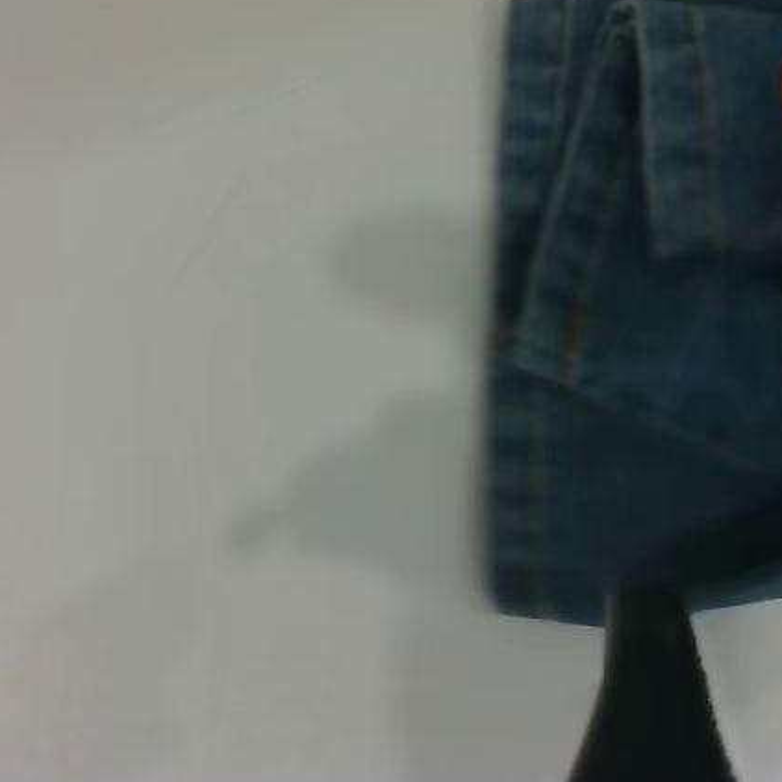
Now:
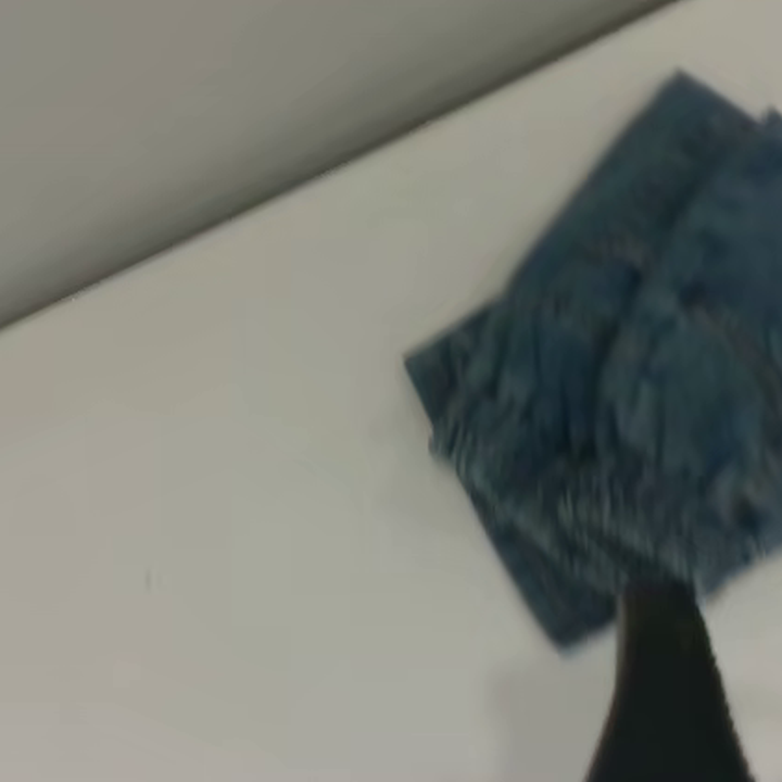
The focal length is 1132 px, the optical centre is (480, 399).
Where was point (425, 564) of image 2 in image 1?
[343, 452]
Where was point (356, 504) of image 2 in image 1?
[237, 322]
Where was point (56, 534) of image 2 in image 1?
out of view
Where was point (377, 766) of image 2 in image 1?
[211, 780]
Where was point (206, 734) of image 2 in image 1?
out of view
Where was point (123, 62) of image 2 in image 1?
out of view
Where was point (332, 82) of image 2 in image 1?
out of view
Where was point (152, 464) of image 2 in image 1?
out of view
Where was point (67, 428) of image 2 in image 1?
out of view
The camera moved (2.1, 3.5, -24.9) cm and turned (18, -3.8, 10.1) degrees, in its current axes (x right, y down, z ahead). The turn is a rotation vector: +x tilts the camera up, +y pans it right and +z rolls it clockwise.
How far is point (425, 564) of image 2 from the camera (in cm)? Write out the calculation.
Match in image 1: (343, 452)
Lens distortion: small
Without the rotation = (343, 452) rotated by (-18, 3.8, -10.1) degrees = (457, 842)
Shift in y = 842 - 564 = 278 px
Pixels from centre = 842 - 399 = 443 px
Depth = (focal length * move down - pixels from centre * move ahead) / shift = (1132 * 3.5 - 443 * (-24.9)) / 278 = (3962 - (-11030.7)) / 278 = 14992.7 / 278 = 53.9 cm
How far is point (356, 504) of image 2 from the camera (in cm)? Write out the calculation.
Match in image 1: (237, 322)
Lens distortion: small
Without the rotation = (237, 322) rotated by (-18, 3.8, -10.1) degrees = (330, 719)
Shift in y = 719 - 504 = 215 px
Pixels from centre = 719 - 399 = 320 px
Depth = (focal length * move down - pixels from centre * move ahead) / shift = (1132 * 3.5 - 320 * (-24.9)) / 215 = (3962 - (-7968)) / 215 = 11930 / 215 = 55.5 cm
